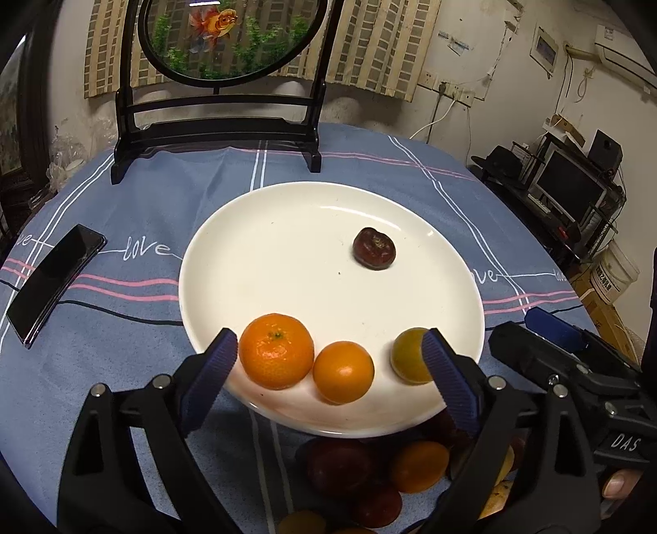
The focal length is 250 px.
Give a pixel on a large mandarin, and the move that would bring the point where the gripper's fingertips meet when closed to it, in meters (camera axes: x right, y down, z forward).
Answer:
[275,356], offset (-0.028, 0.016, -0.005)

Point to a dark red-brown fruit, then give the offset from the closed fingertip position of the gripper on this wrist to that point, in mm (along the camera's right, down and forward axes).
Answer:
(374, 254), offset (42, -40, 98)

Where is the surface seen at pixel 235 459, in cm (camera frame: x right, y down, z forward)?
(-5.4, 11.6, 10.6)

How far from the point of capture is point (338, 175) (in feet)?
1.262

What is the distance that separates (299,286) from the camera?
209 mm

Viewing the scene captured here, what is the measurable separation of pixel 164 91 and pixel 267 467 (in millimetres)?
1200

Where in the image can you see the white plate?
(287,230)

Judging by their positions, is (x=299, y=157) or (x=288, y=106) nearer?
(x=299, y=157)

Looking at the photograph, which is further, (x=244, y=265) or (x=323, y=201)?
(x=323, y=201)

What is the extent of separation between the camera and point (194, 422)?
0.207ft

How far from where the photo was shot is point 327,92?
2.868 ft

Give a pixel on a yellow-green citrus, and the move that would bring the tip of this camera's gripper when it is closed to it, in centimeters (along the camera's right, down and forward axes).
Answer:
[409,361], offset (5.2, 2.9, 1.6)

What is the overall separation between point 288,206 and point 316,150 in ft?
0.569

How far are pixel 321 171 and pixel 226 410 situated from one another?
35.8 centimetres

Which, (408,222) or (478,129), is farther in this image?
(478,129)

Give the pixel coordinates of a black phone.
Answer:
(53,284)

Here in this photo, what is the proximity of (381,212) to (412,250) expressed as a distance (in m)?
0.057

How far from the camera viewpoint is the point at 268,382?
0.413 feet

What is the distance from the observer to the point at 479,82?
0.855m

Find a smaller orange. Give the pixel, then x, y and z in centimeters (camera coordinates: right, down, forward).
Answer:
(343,371), at (0.9, 6.1, 12.9)

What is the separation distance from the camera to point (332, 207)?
0.279 m

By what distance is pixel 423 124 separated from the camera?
3.321ft

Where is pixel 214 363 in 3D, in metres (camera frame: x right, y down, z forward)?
(-0.044, 0.040, 0.086)
